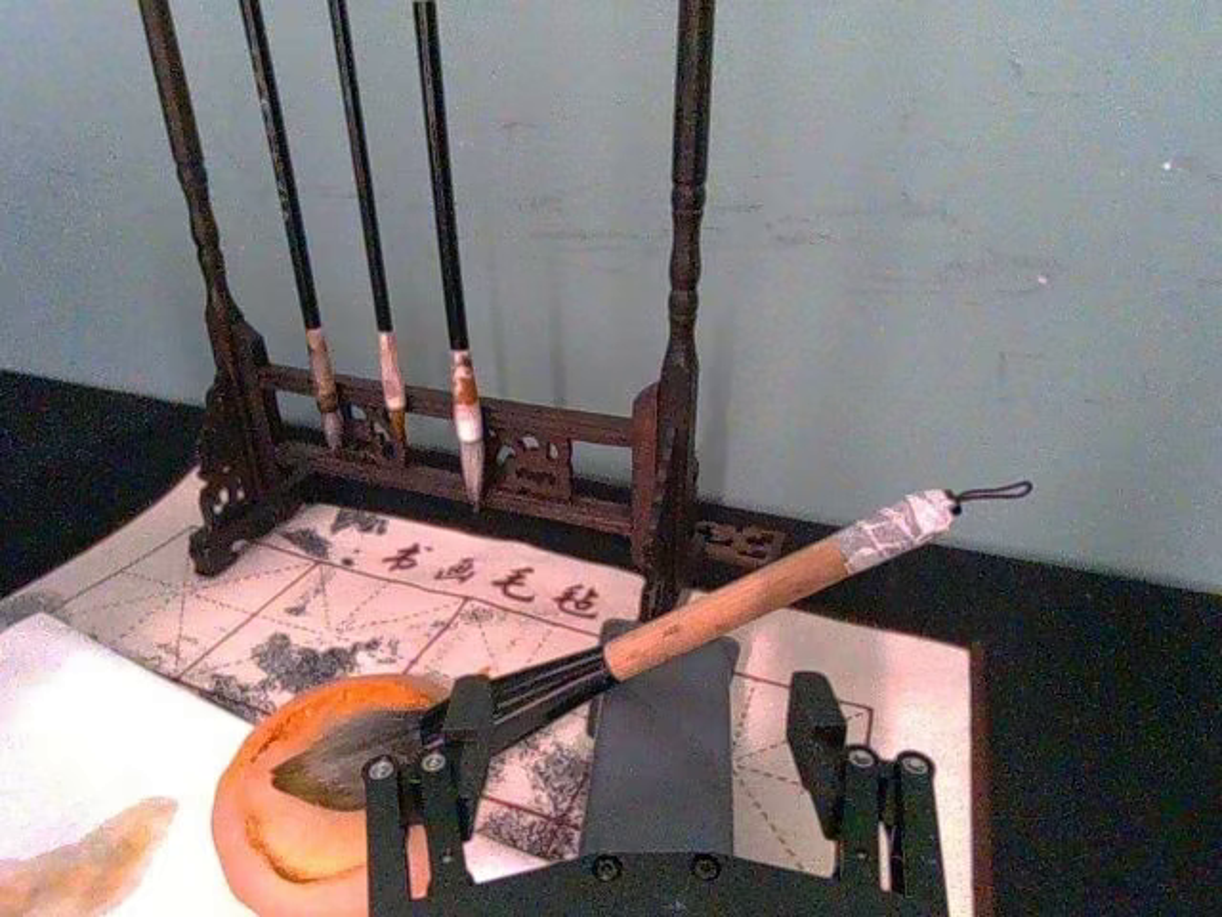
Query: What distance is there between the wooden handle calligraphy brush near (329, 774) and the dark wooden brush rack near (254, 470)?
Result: ~8.7 inches
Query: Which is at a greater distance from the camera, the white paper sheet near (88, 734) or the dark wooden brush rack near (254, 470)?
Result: the dark wooden brush rack
